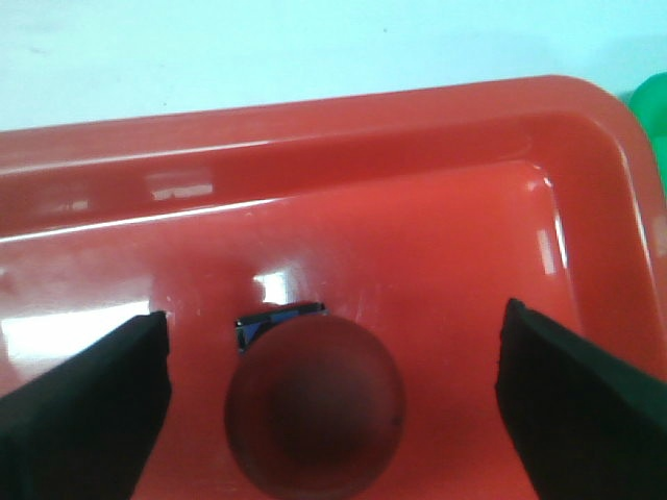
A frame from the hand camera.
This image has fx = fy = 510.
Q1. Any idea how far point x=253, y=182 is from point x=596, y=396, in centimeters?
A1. 12.7 cm

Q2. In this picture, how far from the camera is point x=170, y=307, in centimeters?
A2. 17.7 cm

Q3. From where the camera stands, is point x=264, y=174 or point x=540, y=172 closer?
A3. Point x=264, y=174

